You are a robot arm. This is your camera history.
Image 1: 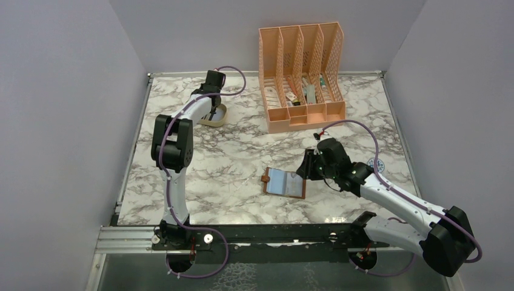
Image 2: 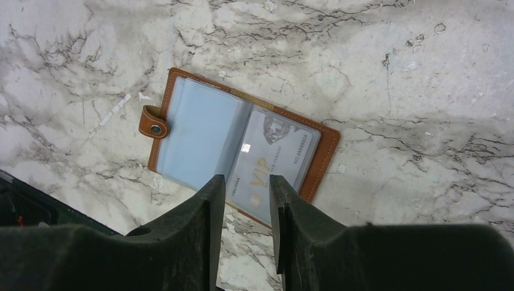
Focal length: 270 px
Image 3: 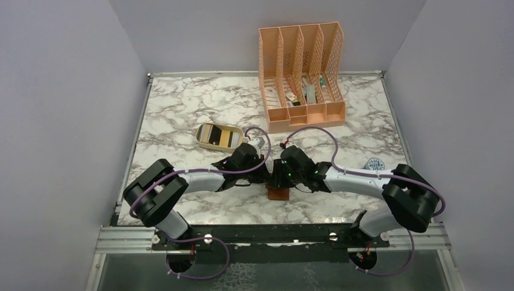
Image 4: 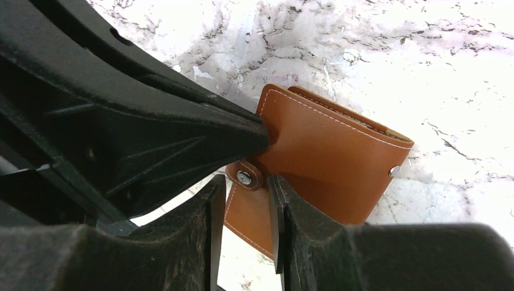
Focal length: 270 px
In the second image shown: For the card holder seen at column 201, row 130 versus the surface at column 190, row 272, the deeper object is the card holder seen at column 201, row 130.
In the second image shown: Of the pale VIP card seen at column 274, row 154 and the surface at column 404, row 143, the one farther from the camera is the pale VIP card seen at column 274, row 154.
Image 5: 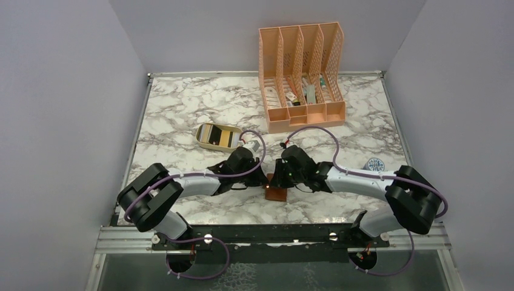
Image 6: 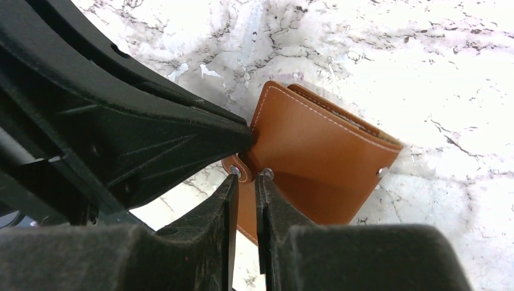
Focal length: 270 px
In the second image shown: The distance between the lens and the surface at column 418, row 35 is 0.174 m.
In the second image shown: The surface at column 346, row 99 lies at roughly 0.198 m from the camera.
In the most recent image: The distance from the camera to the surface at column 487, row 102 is 0.117 m.
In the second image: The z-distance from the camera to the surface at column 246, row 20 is 0.220 m.
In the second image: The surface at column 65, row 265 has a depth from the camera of 0.031 m.
